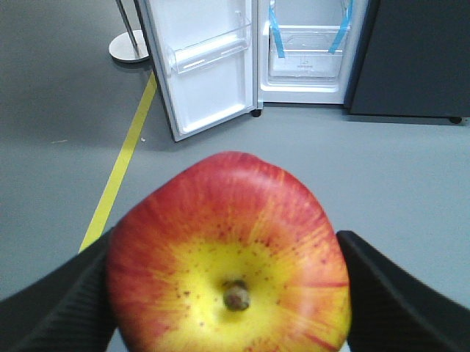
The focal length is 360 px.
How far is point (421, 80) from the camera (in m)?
1.335
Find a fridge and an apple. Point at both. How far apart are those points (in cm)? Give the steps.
Fridge: pixel (229, 56), depth ≈ 126.8 cm
Apple: pixel (225, 262), depth ≈ 9.6 cm
Gap across the image ≈ 40.5 cm
Depth gap = 126.8 - 9.6 = 117.2 cm
Distance = √(gap across the image² + depth gap²) = √(40.5² + 117.2²) = 124.0 cm
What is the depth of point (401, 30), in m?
1.187
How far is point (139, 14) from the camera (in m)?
1.038
